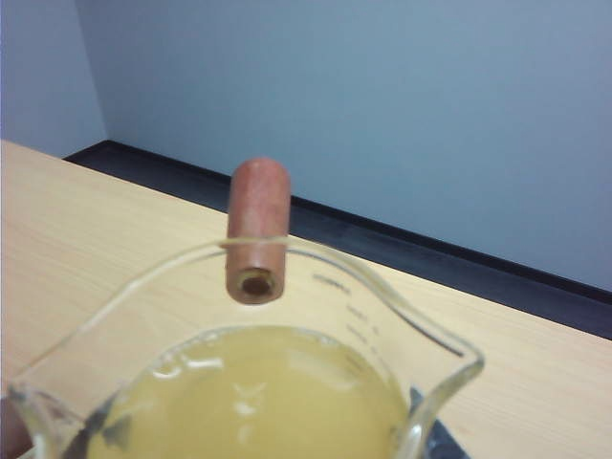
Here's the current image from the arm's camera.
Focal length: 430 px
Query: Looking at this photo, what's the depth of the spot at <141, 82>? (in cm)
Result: It's about 207.3 centimeters away.
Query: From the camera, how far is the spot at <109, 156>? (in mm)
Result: About 2390 millimeters.
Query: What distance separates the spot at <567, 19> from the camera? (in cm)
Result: The camera is 125.1 centimeters from the spot at <567, 19>.
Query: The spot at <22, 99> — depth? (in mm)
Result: Roughly 1932 millimeters from the viewpoint.
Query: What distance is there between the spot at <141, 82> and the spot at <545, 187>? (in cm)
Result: Looks like 180.7 centimeters.
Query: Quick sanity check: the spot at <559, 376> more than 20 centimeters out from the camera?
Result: Yep
